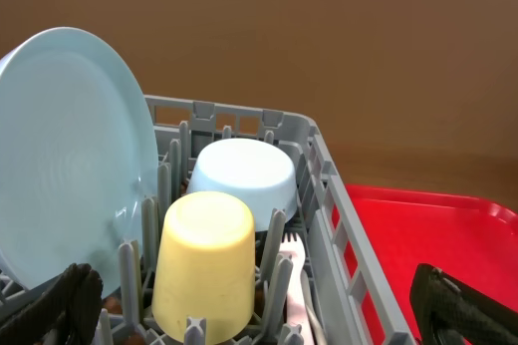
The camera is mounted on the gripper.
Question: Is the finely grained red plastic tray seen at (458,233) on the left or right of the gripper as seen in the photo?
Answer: right

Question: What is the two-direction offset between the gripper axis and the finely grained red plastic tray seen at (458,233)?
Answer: 0.260 m right, 0.188 m down

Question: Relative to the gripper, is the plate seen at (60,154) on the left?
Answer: yes

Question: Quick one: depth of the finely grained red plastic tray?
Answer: approx. 0.415 m

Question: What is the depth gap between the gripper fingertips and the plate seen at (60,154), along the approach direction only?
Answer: approx. 0.134 m

